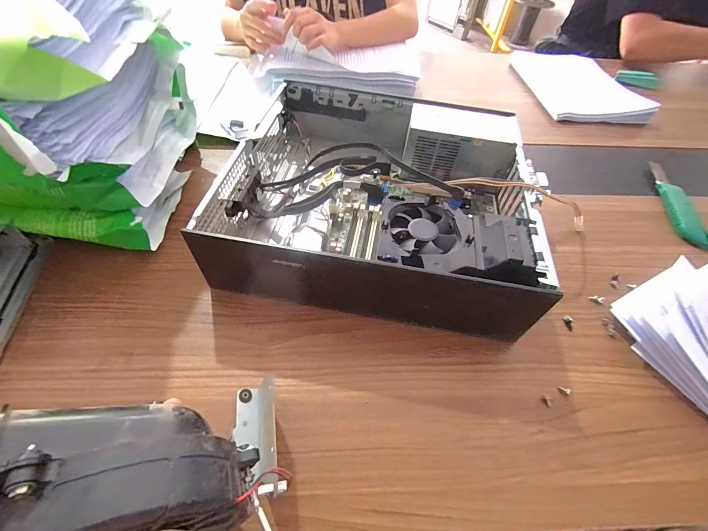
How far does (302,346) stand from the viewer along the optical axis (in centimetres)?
36.0

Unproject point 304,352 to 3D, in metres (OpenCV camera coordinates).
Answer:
(-0.054, 0.095, 0.357)

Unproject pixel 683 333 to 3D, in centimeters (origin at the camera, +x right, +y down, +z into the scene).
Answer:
(34.4, 7.1, 34.1)

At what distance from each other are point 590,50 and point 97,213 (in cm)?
154.1

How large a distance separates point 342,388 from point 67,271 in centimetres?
36.2

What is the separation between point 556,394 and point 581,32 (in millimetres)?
1403

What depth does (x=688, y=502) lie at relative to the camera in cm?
31.0

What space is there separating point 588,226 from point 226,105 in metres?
0.70

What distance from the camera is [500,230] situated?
0.36 m

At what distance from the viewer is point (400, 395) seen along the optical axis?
336 millimetres

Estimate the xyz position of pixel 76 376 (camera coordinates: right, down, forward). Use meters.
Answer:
(-0.282, 0.112, 0.332)

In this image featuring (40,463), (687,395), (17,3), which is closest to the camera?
(40,463)

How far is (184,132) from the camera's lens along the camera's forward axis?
1.630 feet

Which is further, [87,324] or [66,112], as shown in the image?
[87,324]

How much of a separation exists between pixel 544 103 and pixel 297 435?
87.6cm

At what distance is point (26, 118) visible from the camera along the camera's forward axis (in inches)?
11.72

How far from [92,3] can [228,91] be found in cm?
35.4

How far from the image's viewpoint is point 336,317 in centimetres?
38.4

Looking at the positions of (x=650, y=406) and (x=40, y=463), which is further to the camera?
(x=650, y=406)

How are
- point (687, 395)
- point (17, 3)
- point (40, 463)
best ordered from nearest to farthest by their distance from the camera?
point (40, 463) → point (17, 3) → point (687, 395)

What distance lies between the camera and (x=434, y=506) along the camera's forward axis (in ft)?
0.92

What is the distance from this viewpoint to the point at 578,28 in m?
1.17
